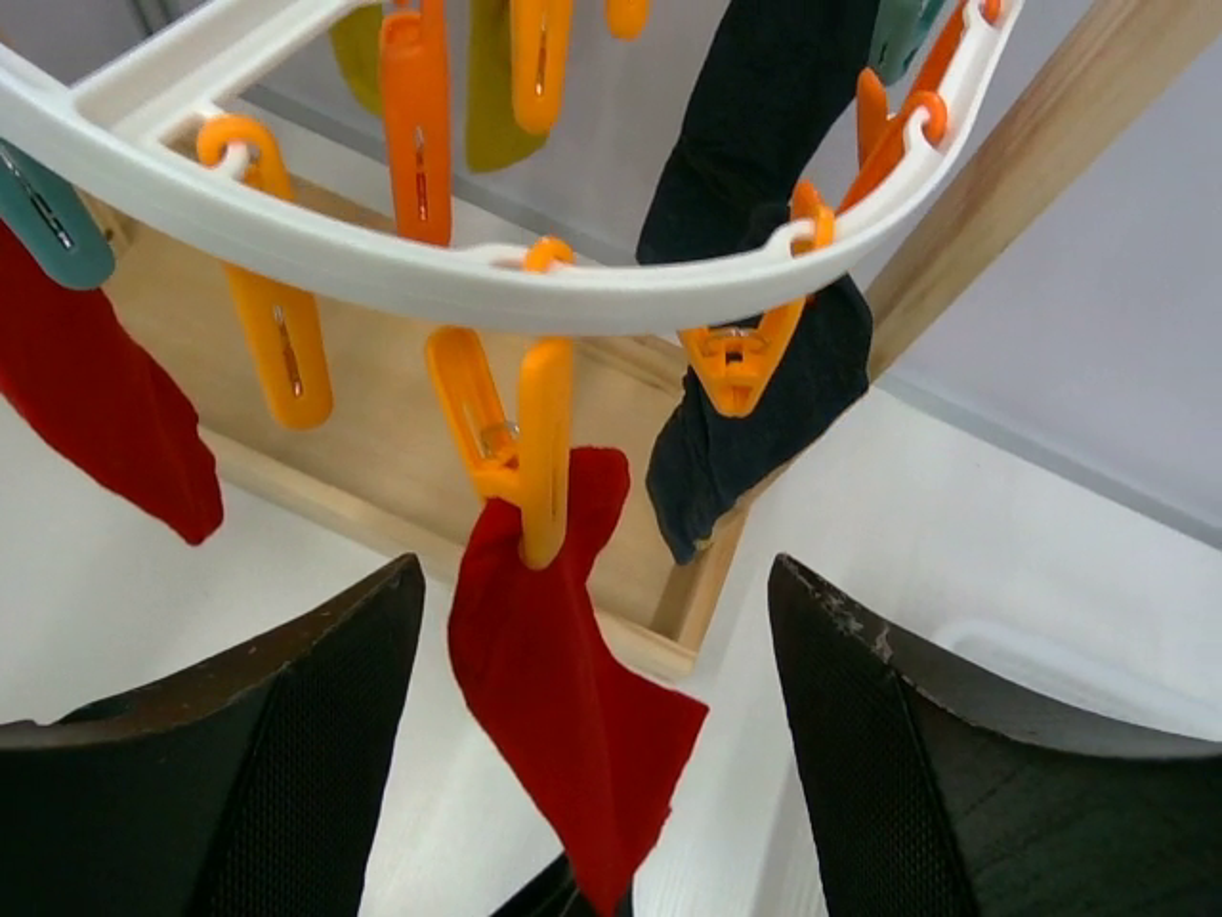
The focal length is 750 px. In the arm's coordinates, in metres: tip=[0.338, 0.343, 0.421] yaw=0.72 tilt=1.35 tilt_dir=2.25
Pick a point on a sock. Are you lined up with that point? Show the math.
Sock: pixel (596, 740)
Going straight down, the gripper lands at: (565, 621)
Offset right in the image ≈ 0.016 m
Offset up in the image ≈ -0.022 m
Image right, in the arm's axes = (cos(yaw), sin(yaw)) = (cos(0.72), sin(0.72)) = (0.752, 0.659)
Image up, in the arm's axes = (-sin(yaw), cos(yaw)) = (-0.659, 0.752)
Move = offset right · image right + offset up · image up = 0.016 · (0.752, 0.659) + (-0.022) · (-0.659, 0.752) = (0.027, -0.006) m
New position = tip + move = (0.338, 0.343) + (0.027, -0.006) = (0.365, 0.337) m
Length of the move = √(0.027² + (-0.006)²) = 0.028 m
Lined up (within 0.02 m)? 0.028 ≥ 0.02, so no
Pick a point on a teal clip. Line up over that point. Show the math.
Teal clip: pixel (44, 211)
Going straight down, the gripper lands at: (565, 621)
Offset right in the image ≈ -0.118 m
Offset up in the image ≈ 0.069 m
Image right, in the arm's axes = (cos(yaw), sin(yaw)) = (cos(0.72), sin(0.72)) = (0.752, 0.659)
Image up, in the arm's axes = (-sin(yaw), cos(yaw)) = (-0.659, 0.752)
Move = offset right · image right + offset up · image up = -0.118 · (0.752, 0.659) + 0.069 · (-0.659, 0.752) = (-0.134, -0.026) m
New position = tip + move = (0.338, 0.343) + (-0.134, -0.026) = (0.204, 0.317) m
Length of the move = √((-0.134)² + (-0.026)²) = 0.136 m
Already lined up (within 0.02 m)? 0.136 ≥ 0.02, so no
